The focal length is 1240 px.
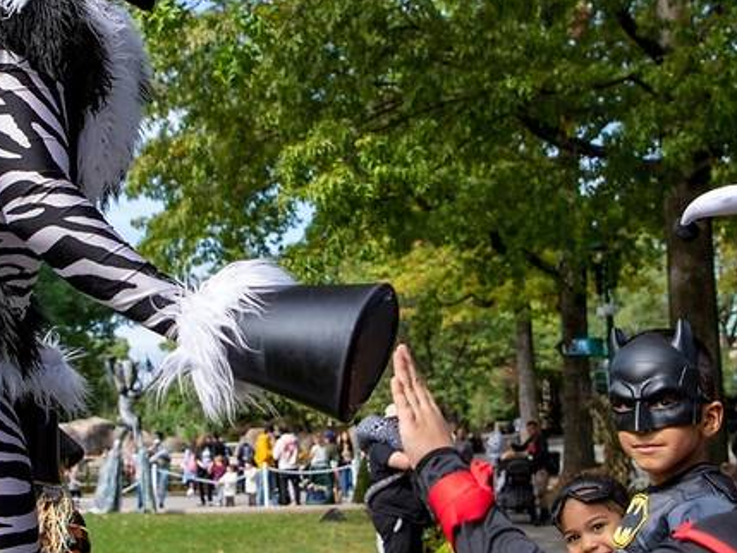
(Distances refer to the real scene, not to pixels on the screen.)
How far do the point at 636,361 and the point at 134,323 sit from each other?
7.14 ft

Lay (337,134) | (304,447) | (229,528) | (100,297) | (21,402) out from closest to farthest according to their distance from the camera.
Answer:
(100,297) → (21,402) → (337,134) → (229,528) → (304,447)

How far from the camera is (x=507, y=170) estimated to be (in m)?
13.3

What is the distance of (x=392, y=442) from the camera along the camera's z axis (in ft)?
9.49

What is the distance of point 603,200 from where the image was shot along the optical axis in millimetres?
13723

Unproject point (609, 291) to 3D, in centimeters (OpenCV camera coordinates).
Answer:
(410, 24, 2144)

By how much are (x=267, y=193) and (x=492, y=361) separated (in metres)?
29.9

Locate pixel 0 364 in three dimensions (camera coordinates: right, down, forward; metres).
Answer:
(-0.60, 0.15, 1.99)

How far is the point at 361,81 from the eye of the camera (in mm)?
12373

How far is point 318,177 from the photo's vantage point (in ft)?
39.4

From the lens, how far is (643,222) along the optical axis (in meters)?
15.2

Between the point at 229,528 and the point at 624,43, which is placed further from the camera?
the point at 229,528

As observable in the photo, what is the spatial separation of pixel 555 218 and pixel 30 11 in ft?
39.0

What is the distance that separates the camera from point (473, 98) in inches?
470

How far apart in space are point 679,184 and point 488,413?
3853 centimetres

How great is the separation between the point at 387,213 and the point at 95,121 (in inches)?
424

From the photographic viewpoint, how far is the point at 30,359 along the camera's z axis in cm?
208

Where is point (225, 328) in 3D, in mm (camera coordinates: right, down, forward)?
(-205, 75, 1771)

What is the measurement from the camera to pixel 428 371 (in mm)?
37806

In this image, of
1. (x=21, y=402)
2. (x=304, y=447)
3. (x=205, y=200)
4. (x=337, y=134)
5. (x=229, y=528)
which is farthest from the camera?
(x=304, y=447)

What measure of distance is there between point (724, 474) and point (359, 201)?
8.74 metres

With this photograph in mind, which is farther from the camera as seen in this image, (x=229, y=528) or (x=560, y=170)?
(x=229, y=528)

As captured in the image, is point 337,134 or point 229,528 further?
point 229,528
